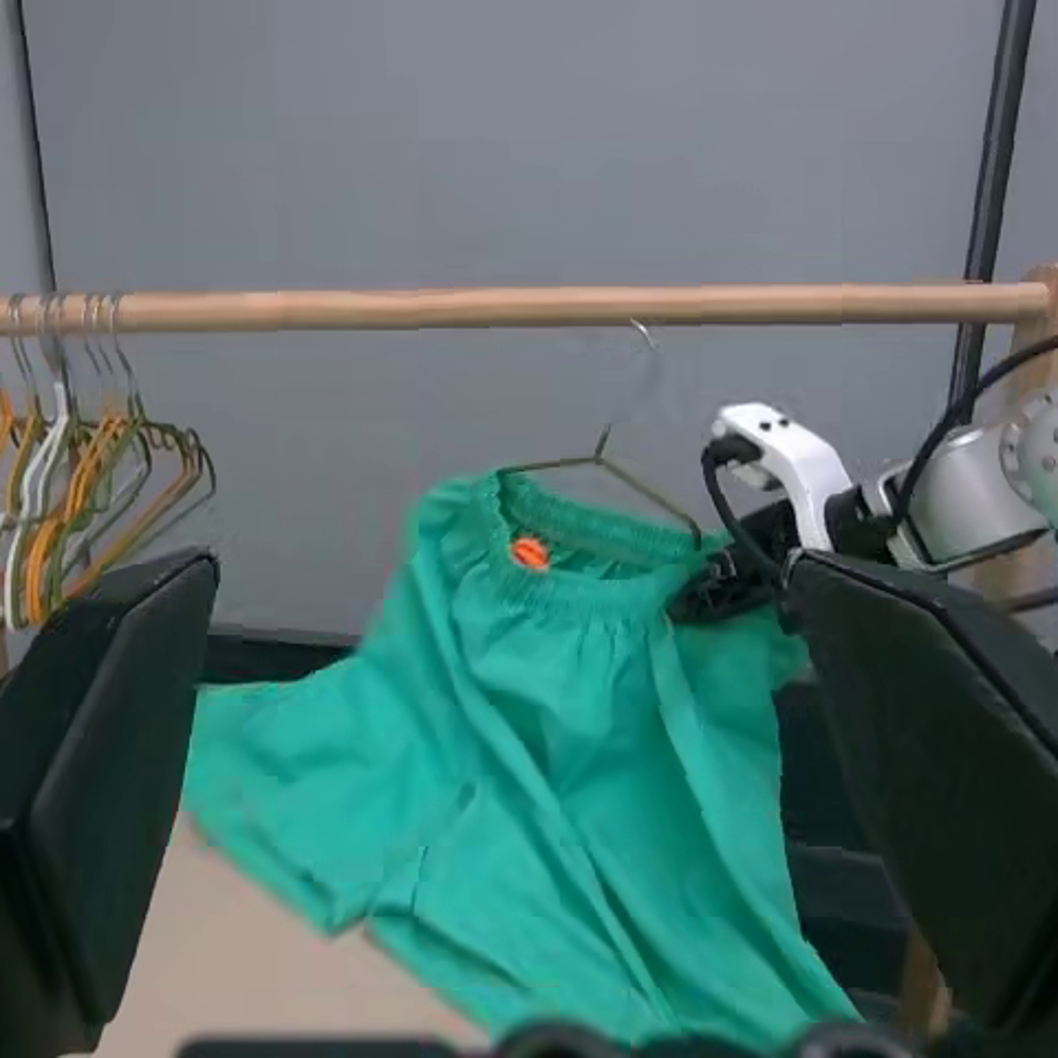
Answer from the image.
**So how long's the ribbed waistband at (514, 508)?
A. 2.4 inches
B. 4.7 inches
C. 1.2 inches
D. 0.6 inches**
B

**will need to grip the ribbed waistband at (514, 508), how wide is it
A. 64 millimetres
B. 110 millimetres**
A

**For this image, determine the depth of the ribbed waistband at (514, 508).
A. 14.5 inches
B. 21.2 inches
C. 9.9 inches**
B

